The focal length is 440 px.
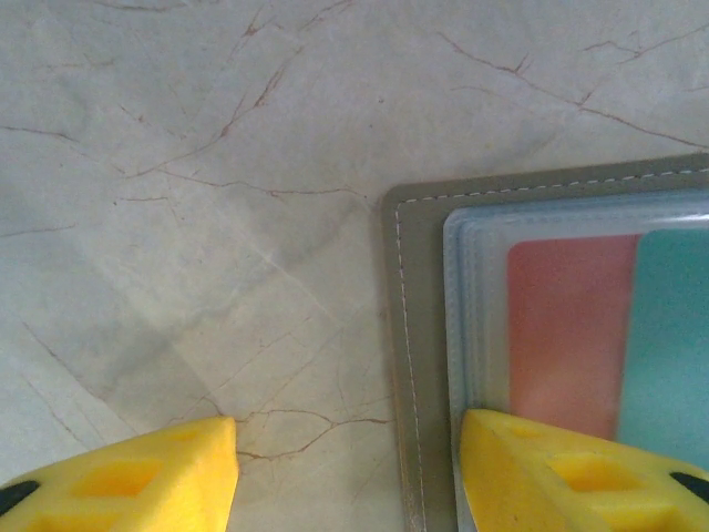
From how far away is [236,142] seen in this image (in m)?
0.08

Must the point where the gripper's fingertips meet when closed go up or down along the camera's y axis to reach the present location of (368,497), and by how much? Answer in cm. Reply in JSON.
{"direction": "down", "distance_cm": 1.7}

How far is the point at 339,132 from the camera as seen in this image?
0.08 meters

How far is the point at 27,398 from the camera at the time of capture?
0.09 meters

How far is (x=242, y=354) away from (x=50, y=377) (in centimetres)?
3.9

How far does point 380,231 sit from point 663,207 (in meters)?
0.06

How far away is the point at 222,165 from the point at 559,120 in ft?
0.21

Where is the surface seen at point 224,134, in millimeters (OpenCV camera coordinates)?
(-23, -25, 81)

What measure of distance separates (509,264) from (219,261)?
5.7cm

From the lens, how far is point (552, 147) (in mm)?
85

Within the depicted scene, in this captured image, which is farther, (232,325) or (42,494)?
(232,325)

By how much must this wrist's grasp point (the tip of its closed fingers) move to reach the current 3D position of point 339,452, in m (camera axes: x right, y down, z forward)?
(-0.003, 0.006, 0.003)

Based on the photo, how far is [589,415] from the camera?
0.10m

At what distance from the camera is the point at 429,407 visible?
95 mm

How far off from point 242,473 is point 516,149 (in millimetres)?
90

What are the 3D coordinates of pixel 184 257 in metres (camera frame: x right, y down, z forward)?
(-0.032, -0.002, 0.085)

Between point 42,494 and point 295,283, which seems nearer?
point 42,494

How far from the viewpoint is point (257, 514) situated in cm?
9.8

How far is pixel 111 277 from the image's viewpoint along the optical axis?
8.5 centimetres

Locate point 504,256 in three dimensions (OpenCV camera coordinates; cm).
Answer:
(3.1, -0.2, 8.6)

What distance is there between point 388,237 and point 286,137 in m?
0.03

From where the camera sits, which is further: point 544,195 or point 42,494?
point 544,195

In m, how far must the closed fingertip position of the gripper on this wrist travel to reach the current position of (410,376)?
0.02

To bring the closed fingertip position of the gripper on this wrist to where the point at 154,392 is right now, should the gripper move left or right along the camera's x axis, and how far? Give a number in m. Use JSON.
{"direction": "left", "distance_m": 0.041}

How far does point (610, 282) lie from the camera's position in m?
0.09
